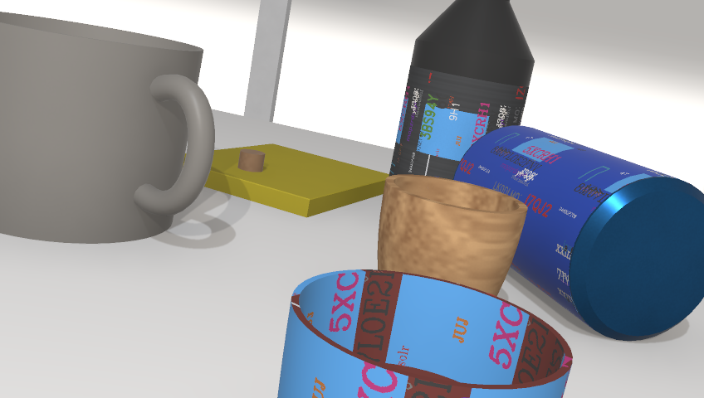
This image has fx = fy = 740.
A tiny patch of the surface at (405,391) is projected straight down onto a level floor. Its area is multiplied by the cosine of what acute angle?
approx. 89 degrees
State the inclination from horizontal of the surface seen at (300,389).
approx. 89 degrees
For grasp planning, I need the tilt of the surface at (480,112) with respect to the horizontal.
approx. 90 degrees
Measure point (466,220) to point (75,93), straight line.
approx. 147 mm
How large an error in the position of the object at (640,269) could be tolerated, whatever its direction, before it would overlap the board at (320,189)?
approx. 67 mm
